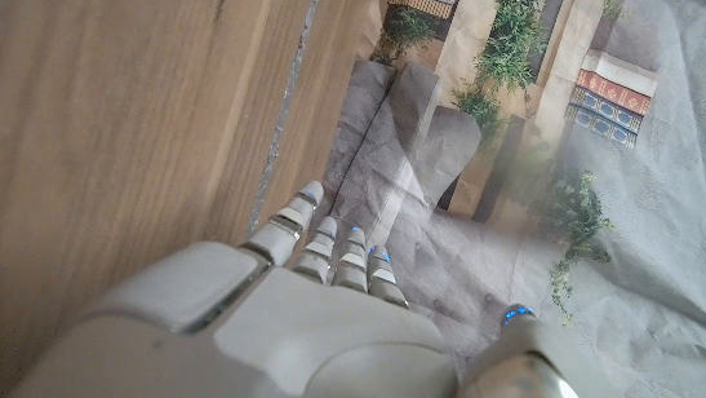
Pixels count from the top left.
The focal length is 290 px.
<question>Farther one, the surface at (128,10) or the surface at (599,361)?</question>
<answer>The surface at (599,361)</answer>
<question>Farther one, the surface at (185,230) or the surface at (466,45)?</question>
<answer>The surface at (466,45)</answer>
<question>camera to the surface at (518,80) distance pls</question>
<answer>About 0.521 m</answer>
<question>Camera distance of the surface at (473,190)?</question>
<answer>About 0.526 m</answer>
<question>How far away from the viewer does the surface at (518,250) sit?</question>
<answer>About 0.526 m</answer>
